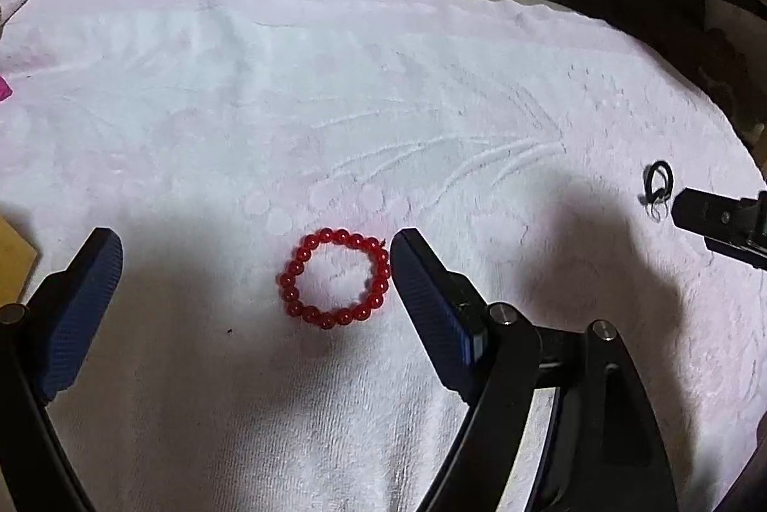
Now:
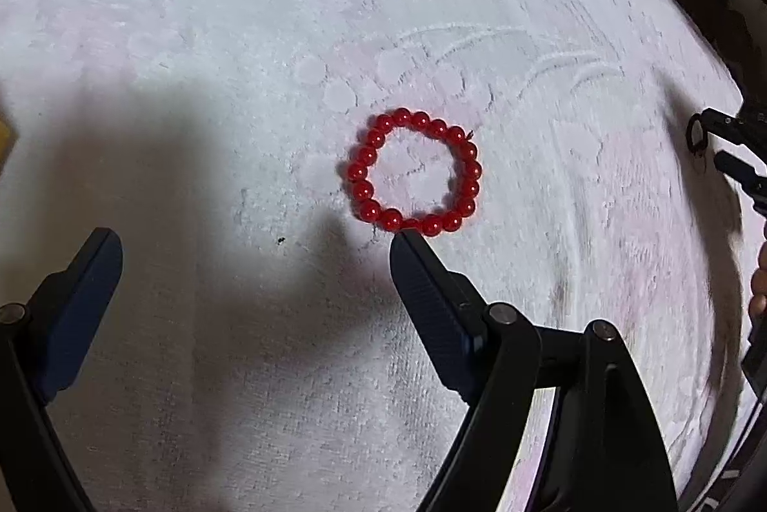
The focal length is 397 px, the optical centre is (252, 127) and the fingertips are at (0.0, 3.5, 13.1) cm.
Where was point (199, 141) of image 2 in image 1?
[175, 262]
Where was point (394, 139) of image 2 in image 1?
[320, 253]
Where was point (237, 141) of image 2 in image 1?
[202, 261]
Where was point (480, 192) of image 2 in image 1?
[390, 288]
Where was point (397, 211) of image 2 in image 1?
[316, 308]
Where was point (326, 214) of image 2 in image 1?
[263, 312]
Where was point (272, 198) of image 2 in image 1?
[225, 302]
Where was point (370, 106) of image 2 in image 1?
[303, 228]
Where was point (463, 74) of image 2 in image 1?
[384, 192]
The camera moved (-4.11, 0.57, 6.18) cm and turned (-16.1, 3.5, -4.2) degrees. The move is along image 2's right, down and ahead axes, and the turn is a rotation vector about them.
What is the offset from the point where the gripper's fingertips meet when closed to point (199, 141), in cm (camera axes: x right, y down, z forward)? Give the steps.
Same point in image 1: (175, 262)
Lens distortion: too large to triangulate
Depth by eye ≈ 17.3 cm
Right of the camera = (x − centre x) × depth / focal length = (199 − 252) × 17.3 / 397 = -2.3 cm
Down from the camera = (y − centre y) × depth / focal length = (141 − 127) × 17.3 / 397 = 0.6 cm
From the fingertips = (right, down, depth) − fingertips = (-2.3, 0.6, 17.3) − (0.0, 3.5, 13.1) = (-2.3, -2.9, 4.2) cm
Between the fingers? no
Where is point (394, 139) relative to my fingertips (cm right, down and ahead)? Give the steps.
Same point in image 1: (320, 253)
Lens distortion: small
With the camera's turn undone = (320, 253) rotated by (16.1, -3.5, 4.2) degrees = (288, 140)
Disparity in x = 288 − 394 = -106 px
Pixels from centre = 288 − 252 = 36 px
Depth = (focal length × move right − pixels from centre × move ahead) / disparity = (397 × (-4.11) − 36 × 6.18) / (-106) = (-1631.67 − 222.48) / (-106) = -1854.15 / (-106) = 17.5 cm
Right of the camera ≈ 6.6 cm
Down from the camera ≈ 0.6 cm
From the fingertips = (right, down, depth) − fingertips = (6.6, 0.6, 17.5) − (0.0, 3.5, 13.1) = (6.6, -2.9, 4.4) cm
Between the fingers? no
